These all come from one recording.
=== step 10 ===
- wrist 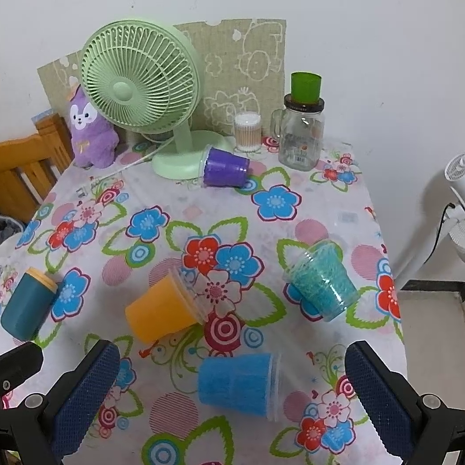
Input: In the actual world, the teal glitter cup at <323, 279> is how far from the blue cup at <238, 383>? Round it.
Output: Looks like 6 inches.
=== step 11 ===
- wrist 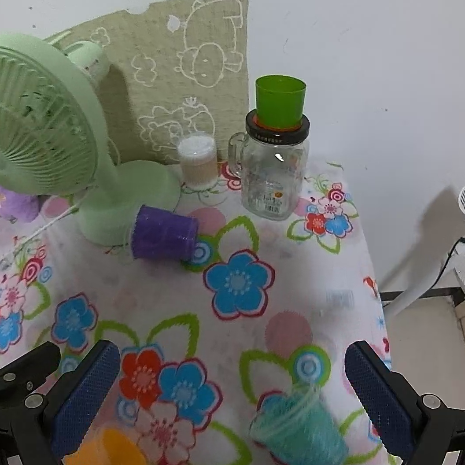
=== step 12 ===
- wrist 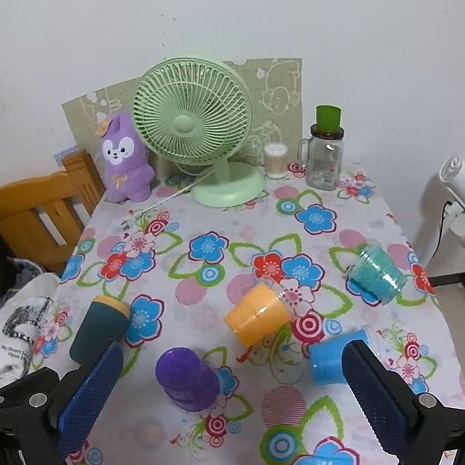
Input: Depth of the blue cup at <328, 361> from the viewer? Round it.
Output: Roughly 11 inches from the viewpoint.
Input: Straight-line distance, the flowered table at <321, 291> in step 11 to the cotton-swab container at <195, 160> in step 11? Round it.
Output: It comes to 10 inches.
